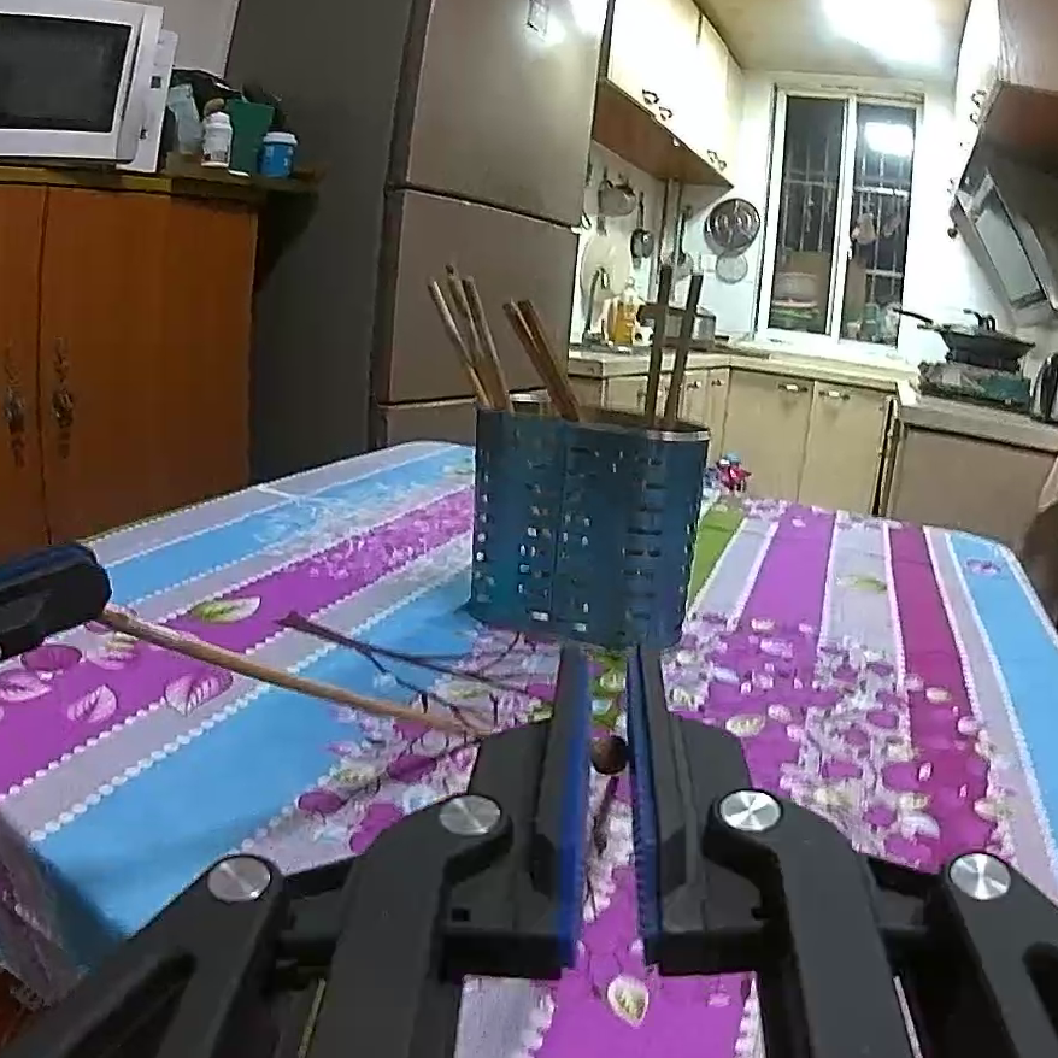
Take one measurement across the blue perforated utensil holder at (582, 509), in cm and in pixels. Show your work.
Real size ≈ 13.7 cm
Edges: (475, 523), (694, 533)
Size in the image = √((694 − 475)² + (533 − 523)²) = 219 px
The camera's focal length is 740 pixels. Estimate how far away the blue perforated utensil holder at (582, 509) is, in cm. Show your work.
Distance = focal length × real size ÷ size in the image = 740 × 13.7 ÷ 219 = 46.3 cm
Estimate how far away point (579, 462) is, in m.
0.43
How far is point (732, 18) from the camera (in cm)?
275.5
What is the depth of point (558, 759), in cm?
8.9
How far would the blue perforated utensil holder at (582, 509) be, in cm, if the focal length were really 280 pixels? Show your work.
Distance = focal length × real size ÷ size in the image = 280 × 13.7 ÷ 219 = 17.5 cm
